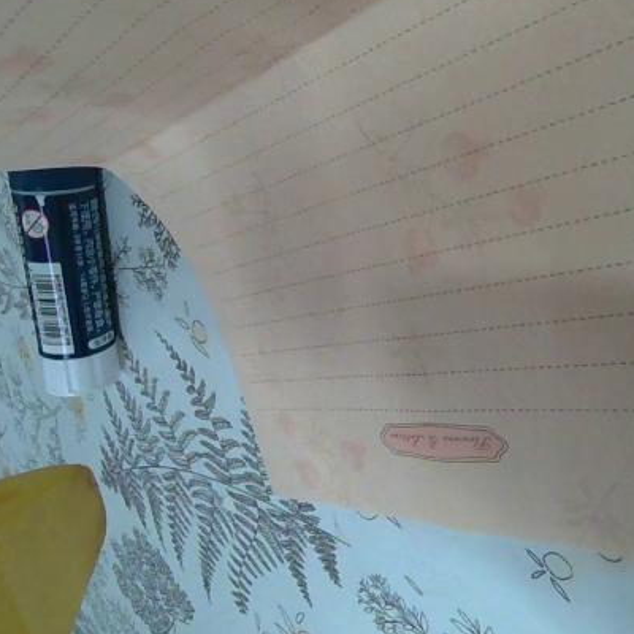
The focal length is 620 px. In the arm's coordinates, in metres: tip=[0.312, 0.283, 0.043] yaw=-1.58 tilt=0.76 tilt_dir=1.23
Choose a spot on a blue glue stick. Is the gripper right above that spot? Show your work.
Blue glue stick: pixel (61, 202)
Spot straight below the gripper: (518, 419)
Error right in the image ≈ -0.155 m
Error up in the image ≈ 0.033 m
Image right, in the arm's axes = (cos(yaw), sin(yaw)) = (cos(-1.58), sin(-1.58)) = (-0.009, -1.000)
Image up, in the arm's axes = (-sin(yaw), cos(yaw)) = (1.000, -0.009)
Move = error right · image right + error up · image up = -0.155 · (-0.009, -1.000) + 0.033 · (1.000, -0.009) = (0.034, 0.155) m
Target = tip + move = (0.312, 0.283) + (0.034, 0.155) = (0.346, 0.438) m
Distance to move = √(0.034² + 0.155²) = 0.159 m
Lined up (within 0.02 m)? 0.159 ≥ 0.02, so no
